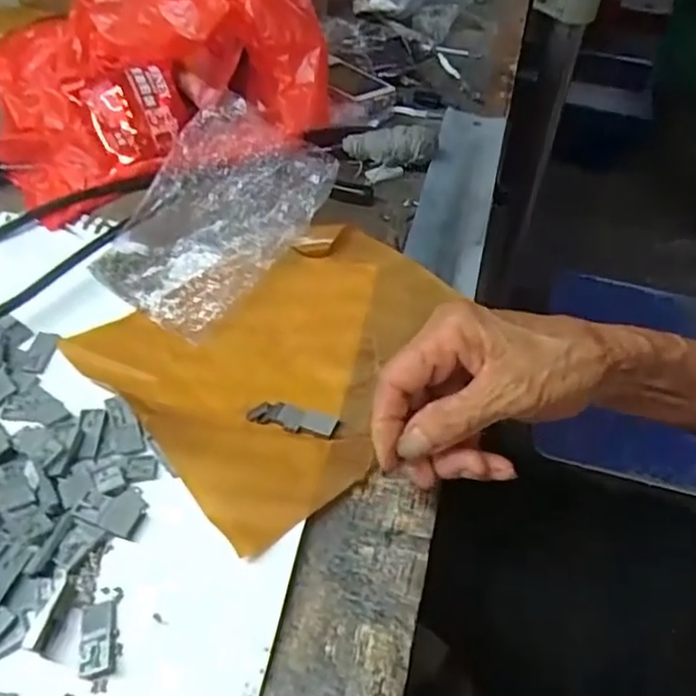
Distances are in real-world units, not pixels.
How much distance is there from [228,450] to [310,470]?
0.04 metres

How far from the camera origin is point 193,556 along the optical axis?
31.0 cm

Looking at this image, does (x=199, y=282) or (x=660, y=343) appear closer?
(x=660, y=343)

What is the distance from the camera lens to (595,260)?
5.544ft

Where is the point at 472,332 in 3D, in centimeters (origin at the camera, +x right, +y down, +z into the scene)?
(5.5, -0.7, 29.0)

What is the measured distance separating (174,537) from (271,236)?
20.7 cm

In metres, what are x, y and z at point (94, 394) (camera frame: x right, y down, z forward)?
(-0.139, 0.024, 0.376)

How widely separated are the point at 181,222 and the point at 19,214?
146 mm

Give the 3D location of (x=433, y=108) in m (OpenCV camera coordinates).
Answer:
(0.078, -0.218, 0.580)

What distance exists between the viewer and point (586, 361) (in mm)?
284

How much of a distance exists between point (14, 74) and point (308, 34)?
0.26m

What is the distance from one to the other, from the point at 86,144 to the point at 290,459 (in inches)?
12.73

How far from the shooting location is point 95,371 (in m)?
0.39

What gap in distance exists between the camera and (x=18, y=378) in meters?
0.38

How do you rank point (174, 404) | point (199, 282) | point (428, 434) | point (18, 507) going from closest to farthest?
point (428, 434)
point (18, 507)
point (174, 404)
point (199, 282)

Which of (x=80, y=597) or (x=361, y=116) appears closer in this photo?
(x=80, y=597)

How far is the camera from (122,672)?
0.953 feet

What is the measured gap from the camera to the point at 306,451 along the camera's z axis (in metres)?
0.35

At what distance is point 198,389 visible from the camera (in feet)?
1.26

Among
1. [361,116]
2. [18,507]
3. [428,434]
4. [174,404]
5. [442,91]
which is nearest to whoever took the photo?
[428,434]

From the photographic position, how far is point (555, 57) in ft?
2.14

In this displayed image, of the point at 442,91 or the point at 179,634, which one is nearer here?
the point at 179,634

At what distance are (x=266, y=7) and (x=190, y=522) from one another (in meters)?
0.37
